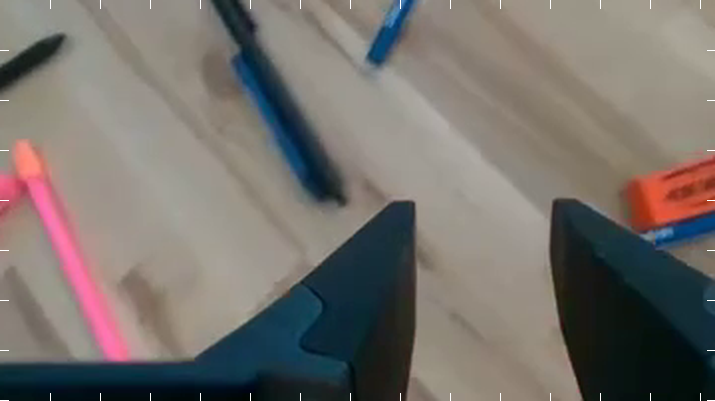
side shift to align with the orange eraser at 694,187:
right 3.6 in
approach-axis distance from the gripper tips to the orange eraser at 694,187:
5.1 in
